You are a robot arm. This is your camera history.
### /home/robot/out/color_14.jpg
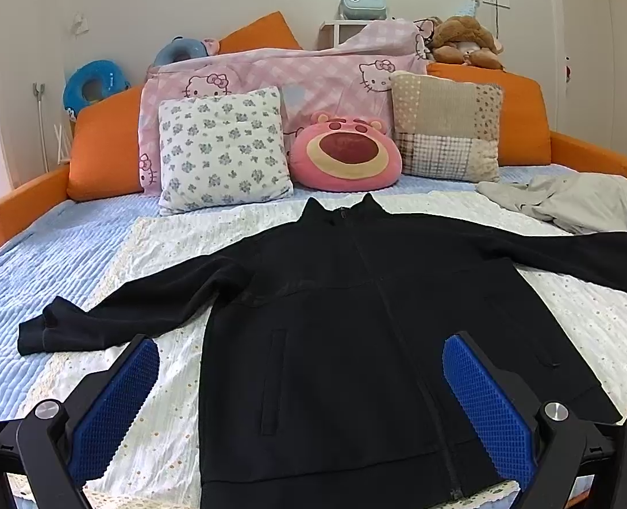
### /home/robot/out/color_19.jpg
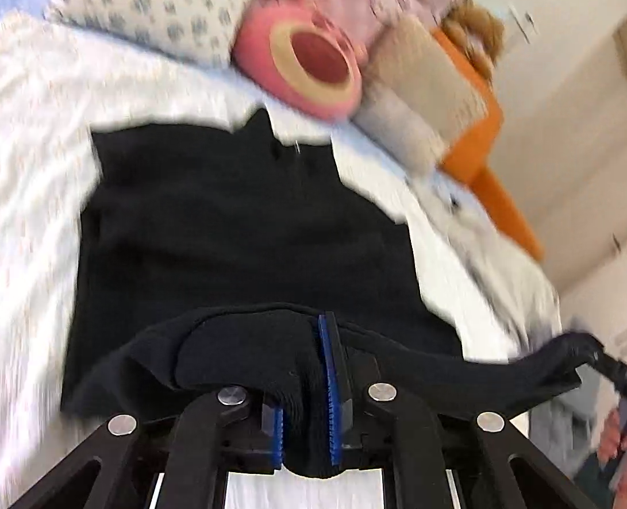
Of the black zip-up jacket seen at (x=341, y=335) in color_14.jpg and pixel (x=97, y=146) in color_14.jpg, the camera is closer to the black zip-up jacket seen at (x=341, y=335) in color_14.jpg.
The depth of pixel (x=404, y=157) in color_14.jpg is 116.4 centimetres.
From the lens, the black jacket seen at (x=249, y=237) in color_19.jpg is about 37.5 centimetres away.
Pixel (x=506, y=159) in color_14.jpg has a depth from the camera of 123.7 centimetres.
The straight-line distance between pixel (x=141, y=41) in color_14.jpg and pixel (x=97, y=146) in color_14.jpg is 58.1 centimetres.
